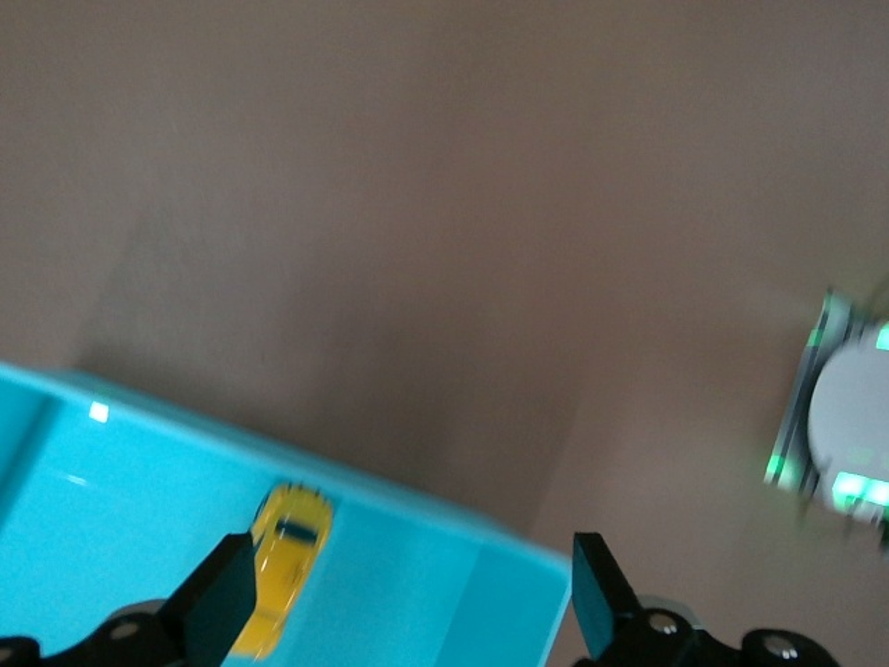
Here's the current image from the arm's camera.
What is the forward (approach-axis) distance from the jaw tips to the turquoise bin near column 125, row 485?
14.8 cm
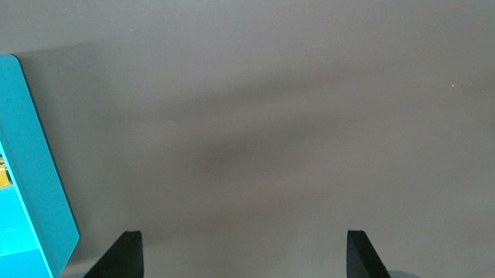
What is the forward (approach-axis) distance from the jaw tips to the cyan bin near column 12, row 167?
24.3 cm
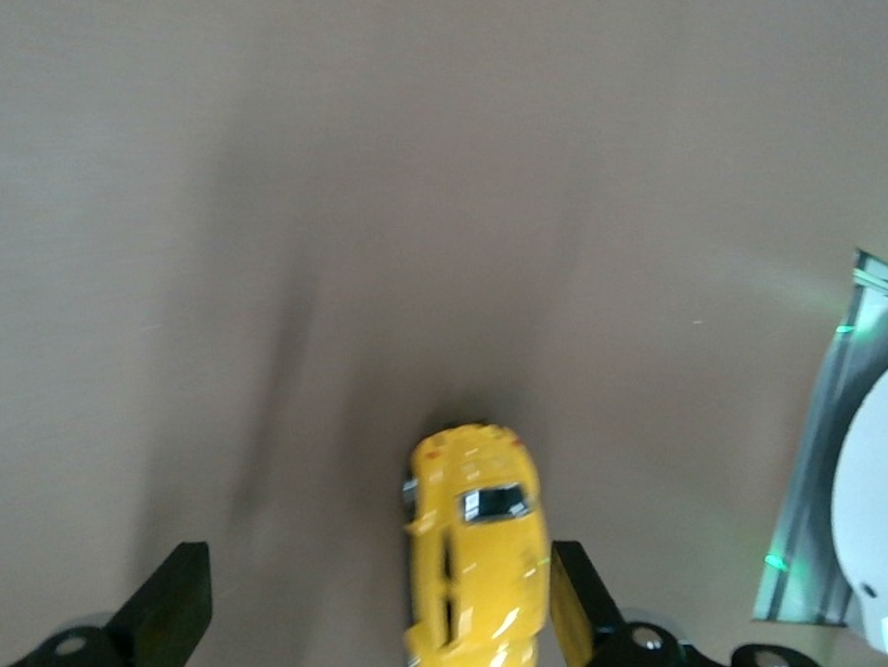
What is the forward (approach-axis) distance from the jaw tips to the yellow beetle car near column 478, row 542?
1.5 cm
